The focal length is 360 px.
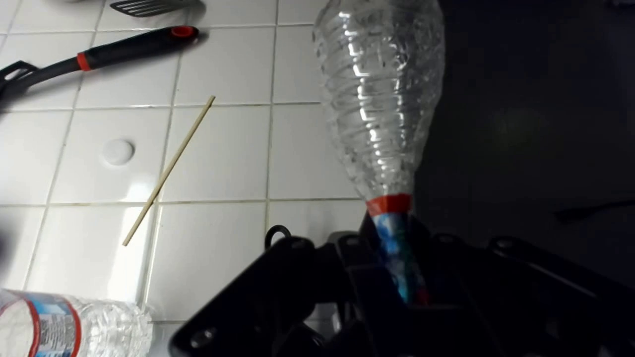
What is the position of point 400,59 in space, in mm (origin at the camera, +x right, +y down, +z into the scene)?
(30, -46, 137)

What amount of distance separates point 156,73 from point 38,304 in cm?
30.5

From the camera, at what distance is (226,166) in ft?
1.27

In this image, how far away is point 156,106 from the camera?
0.42 meters

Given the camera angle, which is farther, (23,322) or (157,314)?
(157,314)

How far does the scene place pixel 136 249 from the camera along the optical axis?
357mm

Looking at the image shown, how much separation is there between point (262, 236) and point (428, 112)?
24.7cm

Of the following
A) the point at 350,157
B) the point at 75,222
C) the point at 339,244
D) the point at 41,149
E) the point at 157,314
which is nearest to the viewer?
the point at 339,244

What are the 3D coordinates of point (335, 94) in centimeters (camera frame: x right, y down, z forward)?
(0.6, -3.5, 14.9)

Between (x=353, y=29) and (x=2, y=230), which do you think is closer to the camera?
(x=353, y=29)

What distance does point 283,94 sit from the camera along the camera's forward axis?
417mm

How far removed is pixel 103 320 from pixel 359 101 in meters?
0.25

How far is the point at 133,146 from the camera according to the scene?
40.2 cm

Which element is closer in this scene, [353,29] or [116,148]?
[353,29]

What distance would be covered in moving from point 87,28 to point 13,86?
0.382 ft

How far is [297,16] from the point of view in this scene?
1.513 feet

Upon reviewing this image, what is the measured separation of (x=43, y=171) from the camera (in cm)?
39.5

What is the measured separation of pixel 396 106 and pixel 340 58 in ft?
0.10

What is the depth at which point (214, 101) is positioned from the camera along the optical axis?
41.8 cm

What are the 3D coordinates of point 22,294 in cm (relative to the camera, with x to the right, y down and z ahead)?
(-17.0, 6.5, 20.9)

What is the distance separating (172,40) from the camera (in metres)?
0.43

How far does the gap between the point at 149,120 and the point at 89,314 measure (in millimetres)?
232

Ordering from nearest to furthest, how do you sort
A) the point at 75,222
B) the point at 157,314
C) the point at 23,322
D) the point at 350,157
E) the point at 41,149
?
the point at 350,157, the point at 23,322, the point at 157,314, the point at 75,222, the point at 41,149
